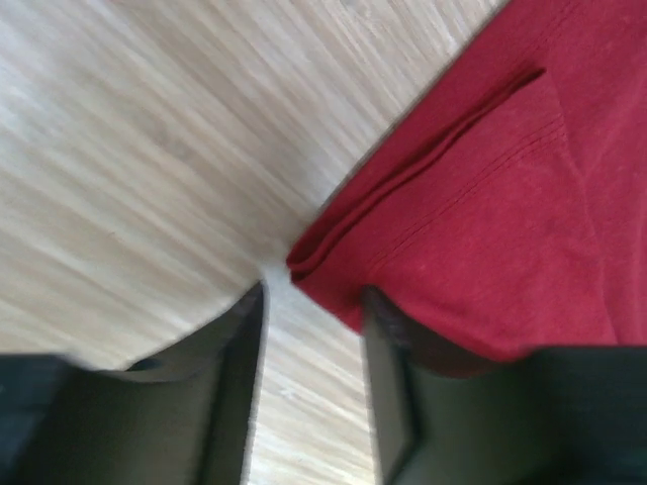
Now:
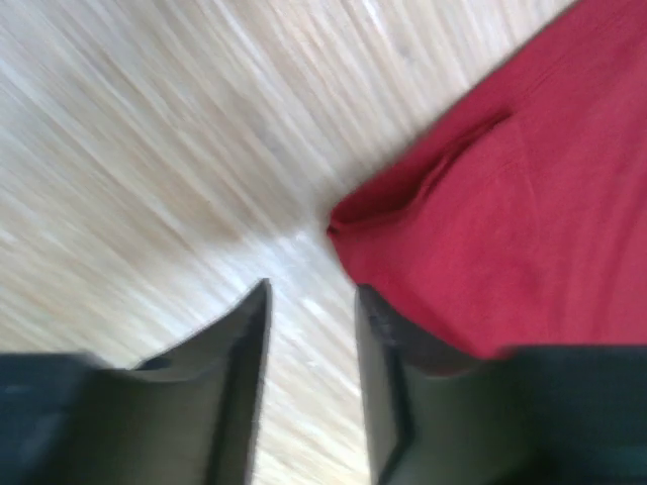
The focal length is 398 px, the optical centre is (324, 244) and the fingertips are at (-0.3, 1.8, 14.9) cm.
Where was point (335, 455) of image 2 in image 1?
[330, 476]
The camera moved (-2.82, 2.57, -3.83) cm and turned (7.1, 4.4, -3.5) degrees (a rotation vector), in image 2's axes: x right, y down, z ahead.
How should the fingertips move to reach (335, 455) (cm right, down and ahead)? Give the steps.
Same point in image 1: (330, 476)
Lens distortion: small
With the camera's turn undone = (330, 476) rotated by (-7.1, -4.4, 3.5) degrees = (282, 547)
Shift in y = 547 - 455 = 92 px
Pixels from centre = 547 - 244 = 303 px
Depth = (focal length * move down - pixels from centre * move ahead) / shift = (398 * 2.57 - 303 * (-3.83)) / 92 = (1022.86 - (-1160.49)) / 92 = 2183.35 / 92 = 23.7 cm
Right of the camera = (x - centre x) * depth / focal length = (335 - 324) * 23.7 / 398 = 0.7 cm
Down from the camera = (y - centre y) * depth / focal length = (455 - 244) * 23.7 / 398 = 12.6 cm
Offset = (right, down, depth) - fingertips = (0.7, 12.6, 23.7) - (-0.3, 1.8, 14.9) = (1.0, 10.8, 8.8) cm
Is that point where the fingertips would close? no
